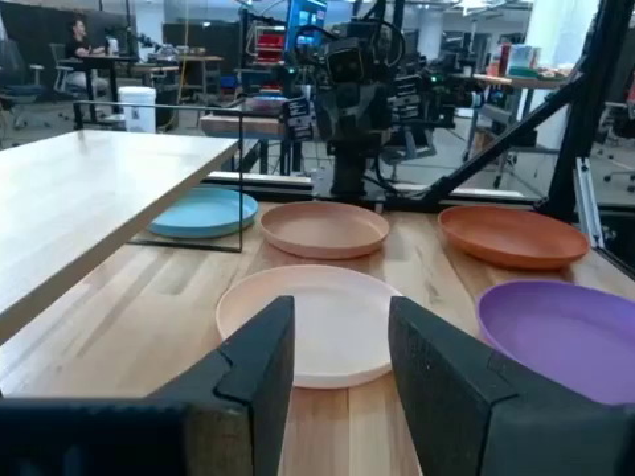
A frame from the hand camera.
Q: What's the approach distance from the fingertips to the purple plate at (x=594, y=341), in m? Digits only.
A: 0.251
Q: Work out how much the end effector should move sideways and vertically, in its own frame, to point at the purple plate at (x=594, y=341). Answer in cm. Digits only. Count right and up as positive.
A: [26.1, -17.1]
